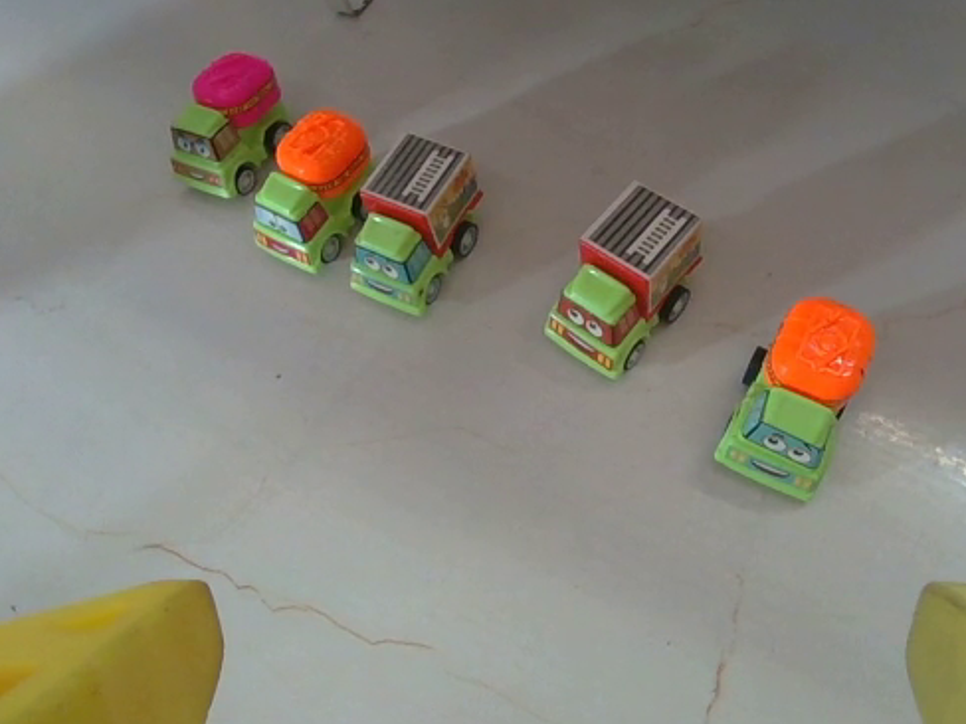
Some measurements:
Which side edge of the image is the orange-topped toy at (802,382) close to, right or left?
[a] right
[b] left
[a]
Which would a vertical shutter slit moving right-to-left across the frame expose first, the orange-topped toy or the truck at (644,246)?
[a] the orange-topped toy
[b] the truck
[a]
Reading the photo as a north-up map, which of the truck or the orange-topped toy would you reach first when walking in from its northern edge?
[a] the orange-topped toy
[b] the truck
[b]
